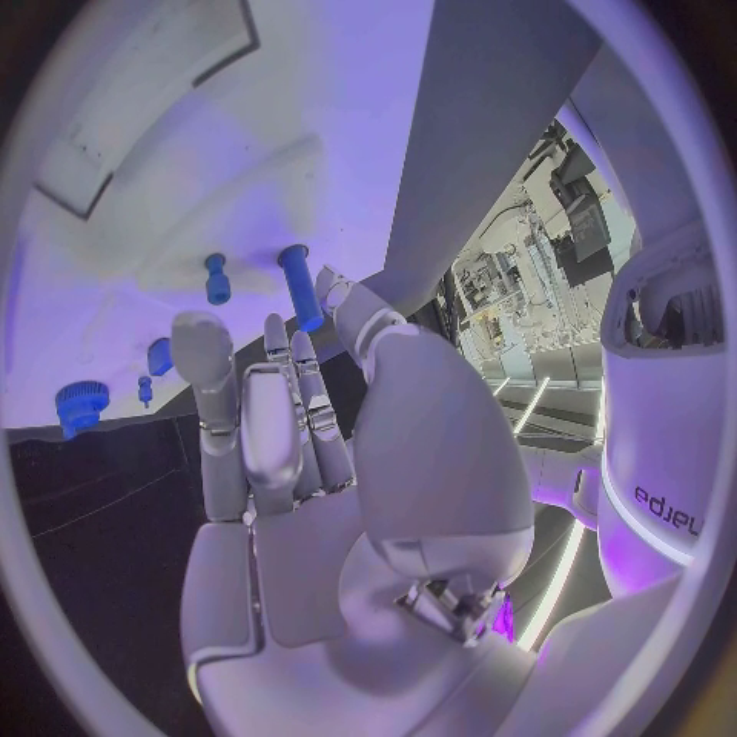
(1) Estimate the distance from the camera to the blue peg seen at 301,287. Reply in plain English.
Solution: Looks like 11.8cm.
(2) Report the point-to-point distance between the spot at 375,277 and the spot at 355,138. Reply in plain English.
Solution: Roughly 17.6cm in a straight line.
(3) How far are the blue peg seen at 301,287 and the spot at 223,254 from each other? Reply in plain English.
Solution: Just about 4.9cm.
(4) Next: the spot at 462,203 or the spot at 375,277, which is closer to the camera? Reply in plain English.
Solution: The nearer one is the spot at 462,203.
(5) Which one's nearer, the spot at 355,138 or the spot at 287,232? Reply in plain English.
Solution: The spot at 355,138 sits closer.
